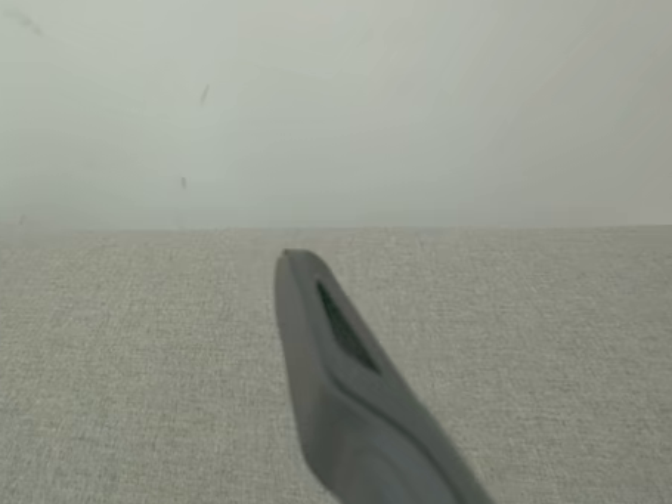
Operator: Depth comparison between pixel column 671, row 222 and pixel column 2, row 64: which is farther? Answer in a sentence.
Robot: For pixel column 671, row 222 versus pixel column 2, row 64, the deeper object is pixel column 671, row 222.
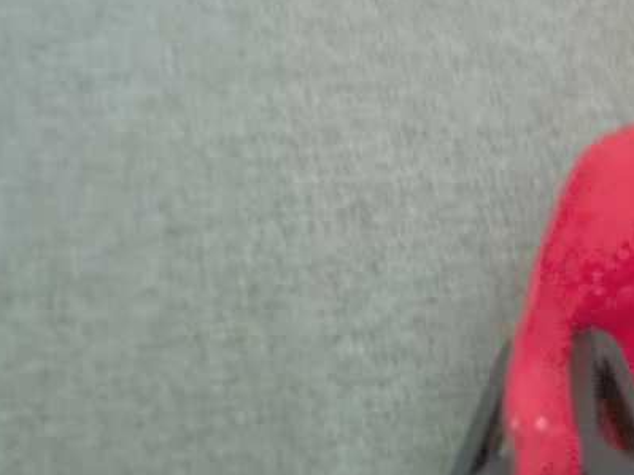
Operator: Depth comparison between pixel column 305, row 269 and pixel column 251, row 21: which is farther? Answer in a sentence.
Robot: For pixel column 305, row 269 versus pixel column 251, row 21, the deeper object is pixel column 251, row 21.
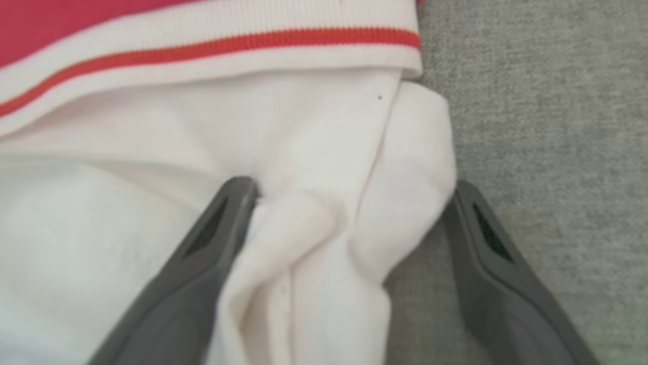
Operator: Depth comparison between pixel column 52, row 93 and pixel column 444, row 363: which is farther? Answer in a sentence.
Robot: For pixel column 52, row 93 versus pixel column 444, row 363, the deeper object is pixel column 52, row 93.
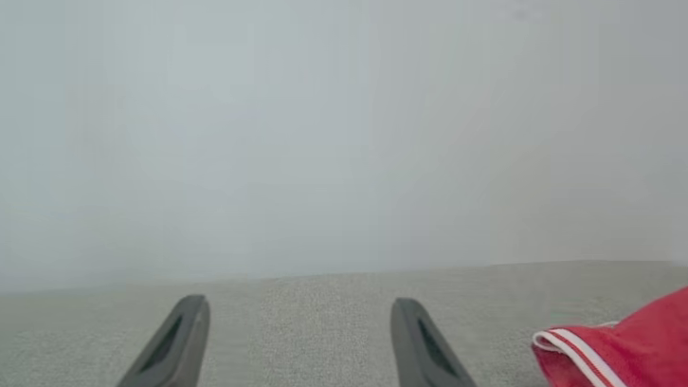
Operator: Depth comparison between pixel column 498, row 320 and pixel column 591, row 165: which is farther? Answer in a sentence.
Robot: For pixel column 498, row 320 versus pixel column 591, row 165, the deeper object is pixel column 591, row 165.
